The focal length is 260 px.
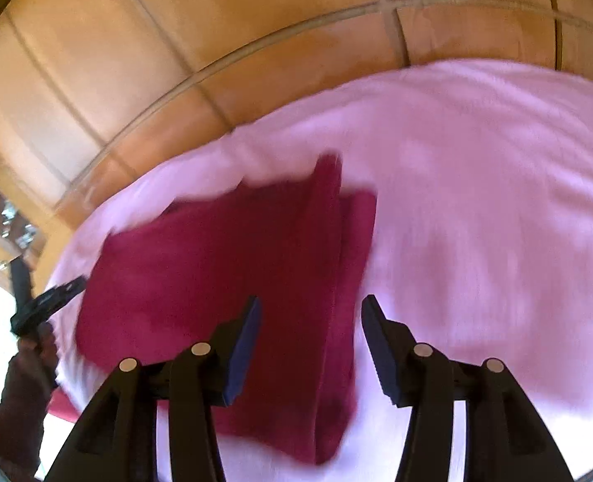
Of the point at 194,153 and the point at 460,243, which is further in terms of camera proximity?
the point at 194,153

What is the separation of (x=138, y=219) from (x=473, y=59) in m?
0.74

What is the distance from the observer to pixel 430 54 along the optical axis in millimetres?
327

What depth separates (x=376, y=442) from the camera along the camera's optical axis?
12.5cm

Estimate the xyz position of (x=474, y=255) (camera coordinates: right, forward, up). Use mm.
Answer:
(138, 165, -12)

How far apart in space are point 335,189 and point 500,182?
6.54 inches

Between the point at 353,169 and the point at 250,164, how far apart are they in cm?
16.3

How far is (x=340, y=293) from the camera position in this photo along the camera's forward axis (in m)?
0.18

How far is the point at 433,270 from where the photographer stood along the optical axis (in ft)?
0.57

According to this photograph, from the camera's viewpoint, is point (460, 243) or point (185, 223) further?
point (185, 223)

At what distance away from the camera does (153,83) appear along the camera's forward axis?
1.396ft

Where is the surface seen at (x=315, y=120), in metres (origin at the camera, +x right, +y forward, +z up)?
(0.027, 0.355, 0.181)

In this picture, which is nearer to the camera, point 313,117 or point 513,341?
point 513,341

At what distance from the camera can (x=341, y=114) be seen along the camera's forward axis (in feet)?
1.11

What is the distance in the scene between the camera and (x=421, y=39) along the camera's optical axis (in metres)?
0.31

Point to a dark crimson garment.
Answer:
[226, 293]

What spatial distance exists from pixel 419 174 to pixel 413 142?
0.179 feet

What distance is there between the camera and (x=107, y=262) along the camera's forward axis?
0.33 metres
